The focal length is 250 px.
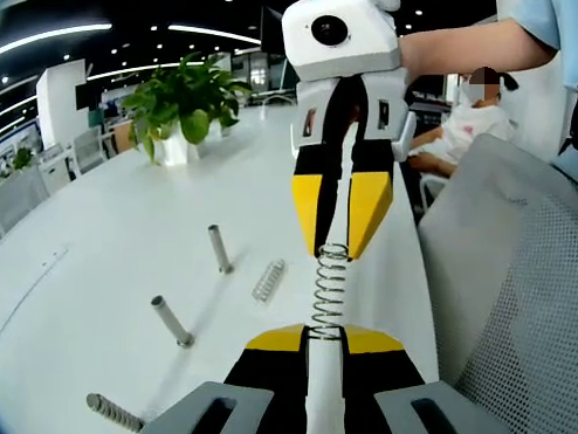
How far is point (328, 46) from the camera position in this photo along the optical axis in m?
0.13

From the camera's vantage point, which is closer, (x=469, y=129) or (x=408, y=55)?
(x=408, y=55)

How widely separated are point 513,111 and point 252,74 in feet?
19.65

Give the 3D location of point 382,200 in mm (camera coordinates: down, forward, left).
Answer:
(-9, 128, -51)

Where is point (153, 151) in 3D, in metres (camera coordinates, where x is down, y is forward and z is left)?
(-0.184, 0.612, 0.388)

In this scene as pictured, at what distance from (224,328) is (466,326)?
225 millimetres

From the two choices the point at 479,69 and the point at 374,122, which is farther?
the point at 479,69

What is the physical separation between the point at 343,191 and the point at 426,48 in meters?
0.28

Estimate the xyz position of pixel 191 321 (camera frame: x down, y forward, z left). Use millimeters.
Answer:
(100, 212, 97)

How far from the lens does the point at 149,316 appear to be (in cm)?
21.6

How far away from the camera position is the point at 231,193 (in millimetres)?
449

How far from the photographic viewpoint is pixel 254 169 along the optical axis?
0.55 meters

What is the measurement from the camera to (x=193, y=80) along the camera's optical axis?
1.645 feet

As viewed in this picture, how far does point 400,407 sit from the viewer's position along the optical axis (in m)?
0.05

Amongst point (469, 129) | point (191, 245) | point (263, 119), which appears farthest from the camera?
point (263, 119)

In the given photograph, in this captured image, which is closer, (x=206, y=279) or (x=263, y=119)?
(x=206, y=279)

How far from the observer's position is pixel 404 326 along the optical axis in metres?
0.19

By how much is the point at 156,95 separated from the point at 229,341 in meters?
0.58

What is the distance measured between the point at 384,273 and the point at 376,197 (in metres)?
0.15

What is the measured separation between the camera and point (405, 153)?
0.455 ft

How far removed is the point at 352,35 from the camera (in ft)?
0.40

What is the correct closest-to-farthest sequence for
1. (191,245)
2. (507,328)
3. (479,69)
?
1. (507,328)
2. (479,69)
3. (191,245)

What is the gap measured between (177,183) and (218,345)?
435 millimetres
